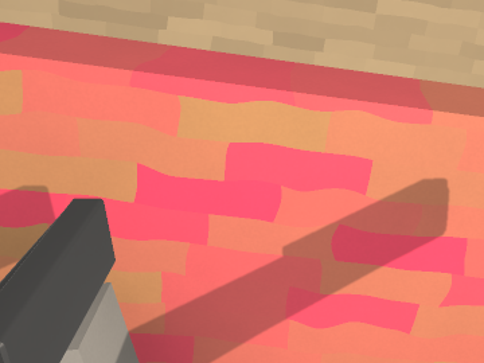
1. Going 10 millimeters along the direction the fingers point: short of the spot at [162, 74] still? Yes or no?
yes
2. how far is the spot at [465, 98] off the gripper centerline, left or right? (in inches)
right 1.5 inches
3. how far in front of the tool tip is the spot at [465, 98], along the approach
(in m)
0.041 meters
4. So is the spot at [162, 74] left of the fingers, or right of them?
left
